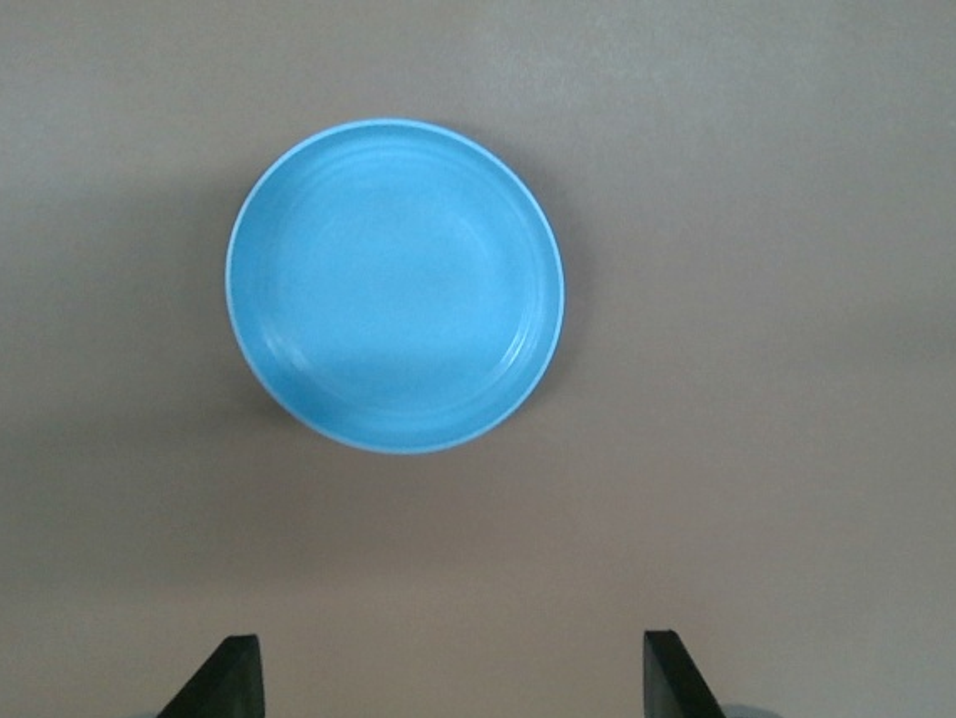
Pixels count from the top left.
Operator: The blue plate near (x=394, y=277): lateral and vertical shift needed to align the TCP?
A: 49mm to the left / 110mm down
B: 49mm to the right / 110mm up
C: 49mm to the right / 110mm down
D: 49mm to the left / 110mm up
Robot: D: 49mm to the left / 110mm up
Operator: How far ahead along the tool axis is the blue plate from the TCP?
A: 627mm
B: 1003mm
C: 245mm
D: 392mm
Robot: C: 245mm
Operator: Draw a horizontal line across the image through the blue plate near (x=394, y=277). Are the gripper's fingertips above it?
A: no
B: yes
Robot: A: no
